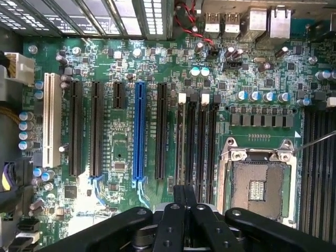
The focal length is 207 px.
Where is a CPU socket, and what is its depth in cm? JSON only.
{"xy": [258, 183], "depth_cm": 20.1}
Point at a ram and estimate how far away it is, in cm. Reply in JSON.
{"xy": [180, 152], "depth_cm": 20.0}
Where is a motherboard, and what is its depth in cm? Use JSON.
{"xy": [121, 157], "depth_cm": 20.1}
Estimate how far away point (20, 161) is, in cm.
18.4
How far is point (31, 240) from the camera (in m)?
0.194
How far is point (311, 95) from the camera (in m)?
0.200
